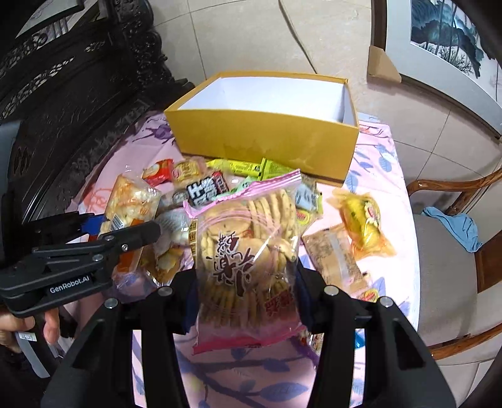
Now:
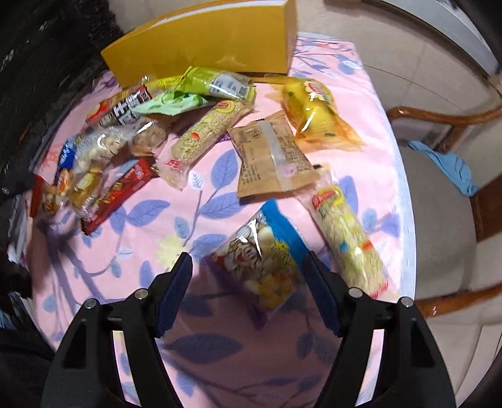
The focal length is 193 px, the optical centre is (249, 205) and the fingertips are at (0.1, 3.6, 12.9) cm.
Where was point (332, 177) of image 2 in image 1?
[373, 280]
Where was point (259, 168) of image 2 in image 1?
[332, 279]
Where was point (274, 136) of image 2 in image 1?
[341, 253]
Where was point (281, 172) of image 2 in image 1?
[344, 282]
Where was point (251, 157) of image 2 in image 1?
[327, 271]
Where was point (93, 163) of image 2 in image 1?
[175, 247]
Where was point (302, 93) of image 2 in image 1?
[361, 214]
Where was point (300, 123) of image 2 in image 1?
[355, 236]
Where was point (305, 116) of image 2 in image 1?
[363, 239]
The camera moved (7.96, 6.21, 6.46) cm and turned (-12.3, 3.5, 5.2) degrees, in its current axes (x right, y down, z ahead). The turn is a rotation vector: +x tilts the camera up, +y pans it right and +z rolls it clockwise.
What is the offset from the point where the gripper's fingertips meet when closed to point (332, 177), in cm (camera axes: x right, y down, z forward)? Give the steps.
Match in image 1: (373, 280)
Lens distortion: too large to triangulate
Depth by eye ≈ 15.5 cm
Right of the camera ≈ 7.2 cm
Down from the camera ≈ -2.4 cm
Offset = (right, down, depth) - fingertips = (7.2, -2.4, 15.5) - (0.1, 3.6, 12.9) = (7.1, -6.0, 2.6) cm
Would closing now pinch that exact spot? no
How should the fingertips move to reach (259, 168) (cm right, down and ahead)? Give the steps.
Match in image 1: (332, 279)
Lens distortion: too large to triangulate
Depth by eye ≈ 15.0 cm
Right of the camera = (x - centre x) × depth / focal length = (259 - 249) × 15.0 / 193 = 0.8 cm
Down from the camera = (y - centre y) × depth / focal length = (168 - 205) × 15.0 / 193 = -2.9 cm
Offset = (right, down, depth) - fingertips = (0.8, -2.9, 15.0) - (0.1, 3.6, 12.9) = (0.7, -6.5, 2.1) cm
Would closing now pinch that exact spot? no
